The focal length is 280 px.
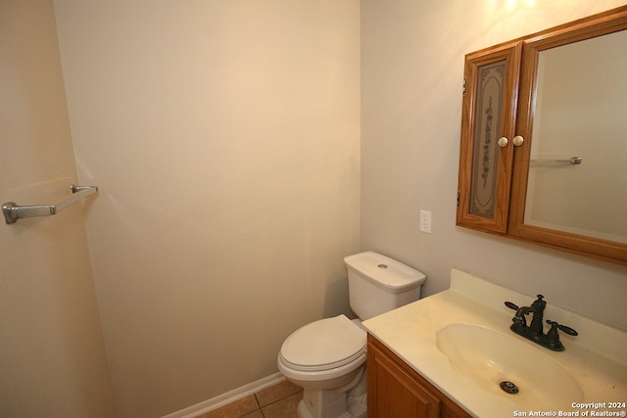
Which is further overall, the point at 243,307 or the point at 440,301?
the point at 243,307

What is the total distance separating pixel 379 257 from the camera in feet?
5.82

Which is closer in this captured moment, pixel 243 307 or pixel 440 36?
pixel 440 36

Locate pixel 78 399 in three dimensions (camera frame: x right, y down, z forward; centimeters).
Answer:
(-90, 73, 105)

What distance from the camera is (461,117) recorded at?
1.21 m

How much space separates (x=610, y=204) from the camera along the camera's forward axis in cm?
85

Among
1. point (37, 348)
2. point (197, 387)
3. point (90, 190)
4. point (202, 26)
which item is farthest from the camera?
point (197, 387)

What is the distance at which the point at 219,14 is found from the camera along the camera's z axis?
1.46m

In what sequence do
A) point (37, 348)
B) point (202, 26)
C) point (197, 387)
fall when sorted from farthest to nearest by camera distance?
point (197, 387) > point (202, 26) > point (37, 348)

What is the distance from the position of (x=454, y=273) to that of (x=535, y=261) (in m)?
0.36

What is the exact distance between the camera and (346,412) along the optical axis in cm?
157

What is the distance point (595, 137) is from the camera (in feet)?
2.87

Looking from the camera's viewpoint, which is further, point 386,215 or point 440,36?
point 386,215

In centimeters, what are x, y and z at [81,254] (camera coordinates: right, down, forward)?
(-107, 21, 127)

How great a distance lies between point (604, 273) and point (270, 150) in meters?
1.55

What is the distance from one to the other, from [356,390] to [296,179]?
4.34 ft

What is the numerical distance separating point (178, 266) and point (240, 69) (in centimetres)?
117

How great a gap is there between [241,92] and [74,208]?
99 cm

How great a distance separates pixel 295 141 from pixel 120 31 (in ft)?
3.29

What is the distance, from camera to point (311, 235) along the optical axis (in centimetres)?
190

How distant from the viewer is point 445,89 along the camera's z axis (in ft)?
4.33

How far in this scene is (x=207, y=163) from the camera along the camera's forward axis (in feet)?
5.07

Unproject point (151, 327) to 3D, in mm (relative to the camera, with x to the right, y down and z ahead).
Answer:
(-903, 660, 1534)
